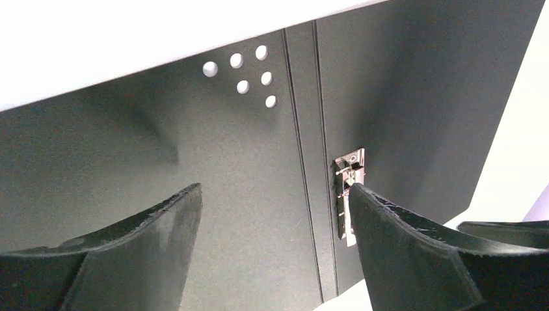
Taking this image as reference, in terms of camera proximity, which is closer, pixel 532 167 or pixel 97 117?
pixel 97 117

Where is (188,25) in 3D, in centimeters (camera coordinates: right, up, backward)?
(-4.0, 6.1, -13.1)

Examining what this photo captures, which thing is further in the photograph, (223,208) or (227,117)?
(223,208)

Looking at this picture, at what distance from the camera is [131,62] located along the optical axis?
0.128 metres

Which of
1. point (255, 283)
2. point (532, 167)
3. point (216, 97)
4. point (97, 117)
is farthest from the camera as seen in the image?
point (532, 167)

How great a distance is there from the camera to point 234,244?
0.215m

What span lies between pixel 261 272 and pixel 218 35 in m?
0.195

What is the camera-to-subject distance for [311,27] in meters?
0.159

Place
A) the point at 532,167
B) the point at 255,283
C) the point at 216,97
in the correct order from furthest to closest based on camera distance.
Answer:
the point at 532,167
the point at 255,283
the point at 216,97

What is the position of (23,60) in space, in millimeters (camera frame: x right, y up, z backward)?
(-100, 38, -111)

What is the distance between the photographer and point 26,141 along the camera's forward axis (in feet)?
0.405

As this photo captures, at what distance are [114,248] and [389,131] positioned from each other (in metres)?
0.218

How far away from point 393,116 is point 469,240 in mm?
167

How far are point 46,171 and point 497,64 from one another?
0.357 metres

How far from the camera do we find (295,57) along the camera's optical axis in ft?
0.537

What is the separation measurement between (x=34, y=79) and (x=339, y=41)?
0.507 feet

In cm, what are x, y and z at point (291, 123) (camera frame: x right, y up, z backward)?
(1.1, 2.1, -18.5)

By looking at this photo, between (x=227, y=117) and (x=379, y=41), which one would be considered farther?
(x=379, y=41)

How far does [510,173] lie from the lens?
1.353ft

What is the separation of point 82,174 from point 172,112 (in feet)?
0.179

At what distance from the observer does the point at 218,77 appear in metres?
0.149

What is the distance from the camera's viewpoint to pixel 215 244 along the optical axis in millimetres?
206

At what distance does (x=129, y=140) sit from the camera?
0.471ft
